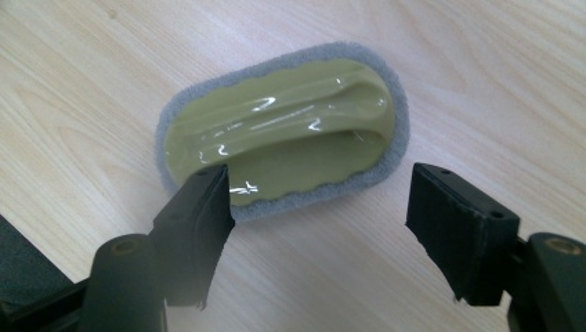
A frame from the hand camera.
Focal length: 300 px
<question>I need to know: is the spot at pixel (73, 53) nearer the camera than the spot at pixel (434, 53) is? (yes/no)</question>
<answer>no</answer>
<question>Estimate the distance from the camera to the spot at pixel (402, 210).</question>
<answer>Somewhere near 6.7 in.</answer>
<question>Relative to the camera, is the spot at pixel (348, 152) farther off than the spot at pixel (289, 259)? (yes/no)</question>
<answer>no</answer>
<question>Give me the depth of the spot at pixel (83, 210).</question>
<answer>It's about 7.6 in away.</answer>
<question>Give me the range from the camera to the spot at pixel (243, 227).</question>
<answer>I'd estimate 7.1 in.</answer>
